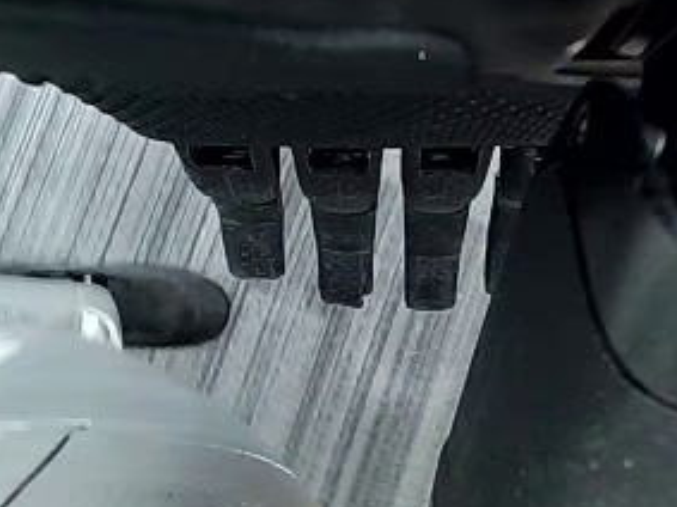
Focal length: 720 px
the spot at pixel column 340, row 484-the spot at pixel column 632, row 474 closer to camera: The spot at pixel column 632, row 474
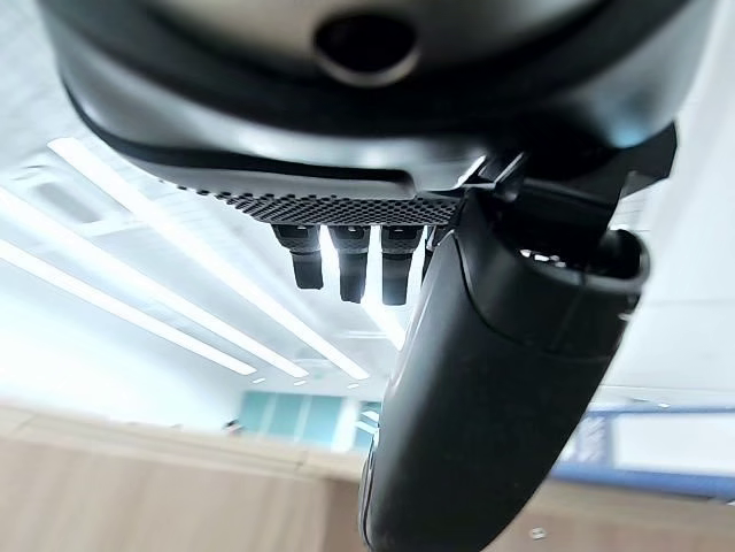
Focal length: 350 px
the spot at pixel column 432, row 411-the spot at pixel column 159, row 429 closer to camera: The spot at pixel column 432, row 411
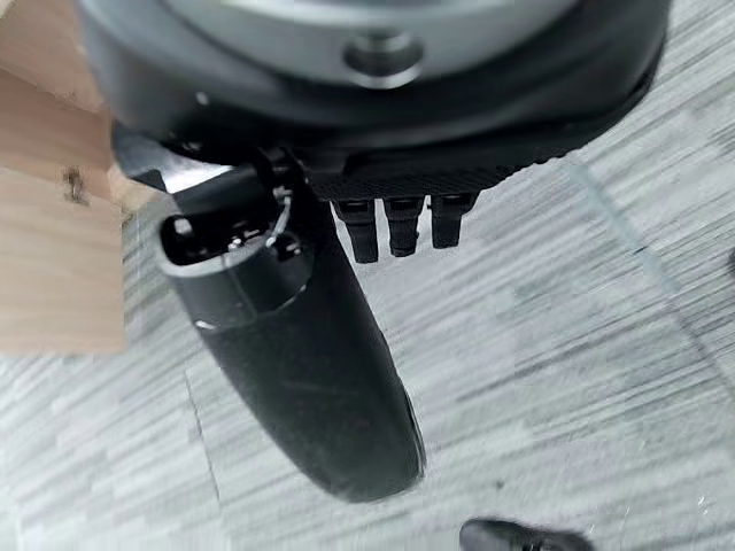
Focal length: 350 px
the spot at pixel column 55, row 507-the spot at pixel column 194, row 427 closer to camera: The spot at pixel column 194, row 427
